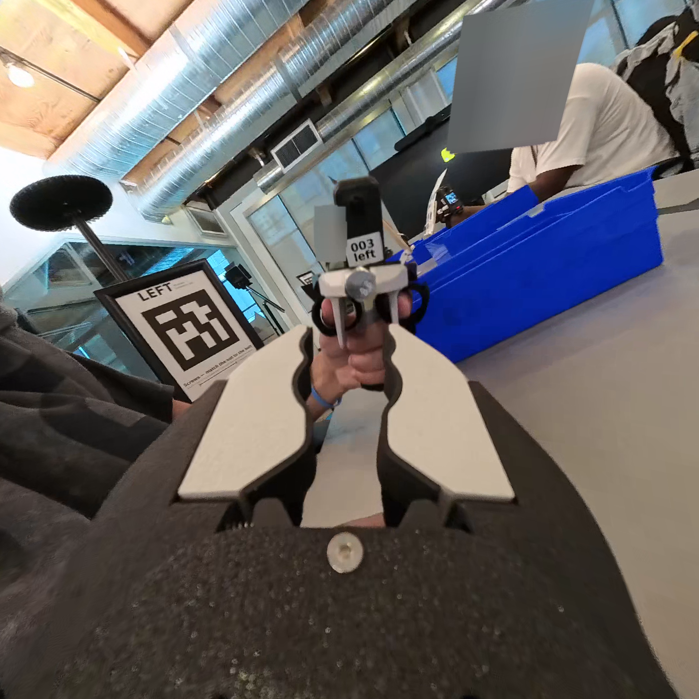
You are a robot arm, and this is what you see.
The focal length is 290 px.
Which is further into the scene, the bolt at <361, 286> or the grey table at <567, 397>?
The grey table
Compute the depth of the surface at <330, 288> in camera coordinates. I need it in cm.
19.6 cm
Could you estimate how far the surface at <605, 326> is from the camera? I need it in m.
0.284 m
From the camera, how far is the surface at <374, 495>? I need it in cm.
25.3 cm
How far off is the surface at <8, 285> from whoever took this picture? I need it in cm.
233.0 cm
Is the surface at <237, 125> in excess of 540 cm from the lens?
Nope
